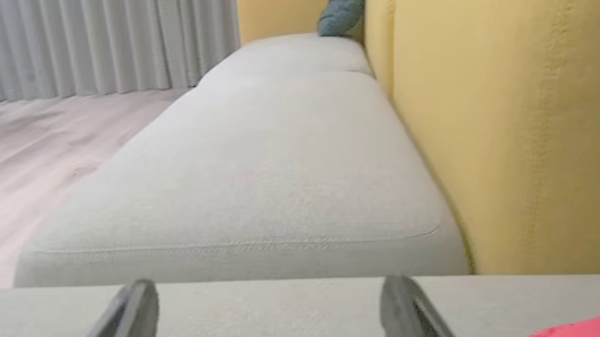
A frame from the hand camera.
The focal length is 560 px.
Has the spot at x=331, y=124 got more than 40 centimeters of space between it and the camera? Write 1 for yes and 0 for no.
1
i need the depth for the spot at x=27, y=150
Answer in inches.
about 100.5 inches
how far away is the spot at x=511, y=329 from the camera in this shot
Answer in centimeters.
about 36.5 centimeters
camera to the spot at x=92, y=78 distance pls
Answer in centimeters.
about 394.3 centimeters
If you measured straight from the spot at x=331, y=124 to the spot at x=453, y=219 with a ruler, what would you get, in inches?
about 13.9 inches
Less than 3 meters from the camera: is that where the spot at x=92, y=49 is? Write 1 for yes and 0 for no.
0
